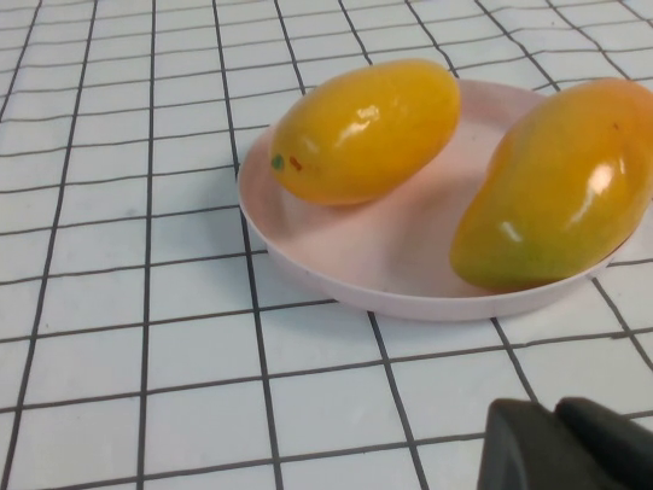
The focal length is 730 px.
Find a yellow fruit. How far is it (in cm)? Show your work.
Pixel: (375, 123)
Endpoints: (334, 77), (398, 183)
Apparent size = √((398 − 334)² + (183 − 77)²) = 124 px
Actual size ≈ 5.7 cm
Distance from the camera = focal length × actual size / apparent size = 730 × 5.7 / 124 = 33.6 cm
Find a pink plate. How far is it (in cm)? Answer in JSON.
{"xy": [375, 256], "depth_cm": 33.4}
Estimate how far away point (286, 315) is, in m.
0.313
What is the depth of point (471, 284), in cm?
30.6
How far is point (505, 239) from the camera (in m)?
0.281
